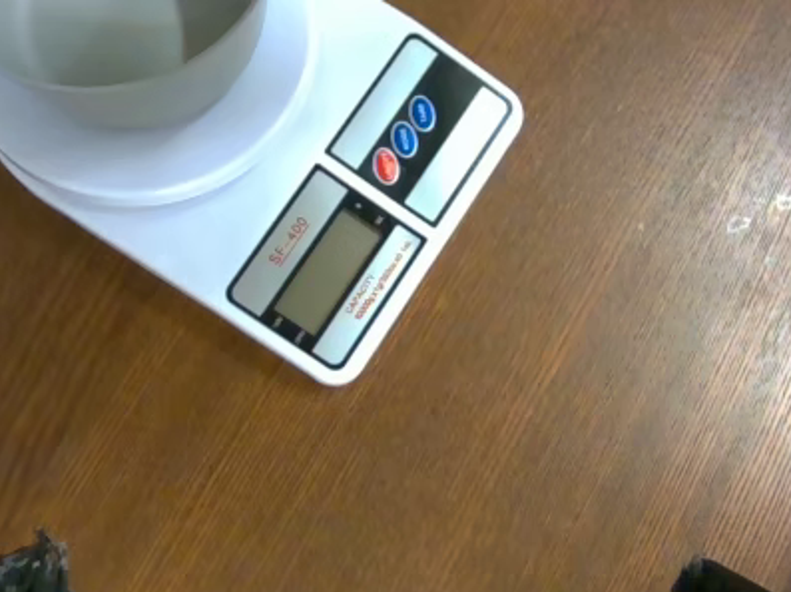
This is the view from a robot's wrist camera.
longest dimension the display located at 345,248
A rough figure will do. roughly 50 millimetres
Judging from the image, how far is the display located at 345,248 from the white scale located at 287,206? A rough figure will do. roughly 29 millimetres
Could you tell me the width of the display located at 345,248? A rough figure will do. roughly 21 millimetres
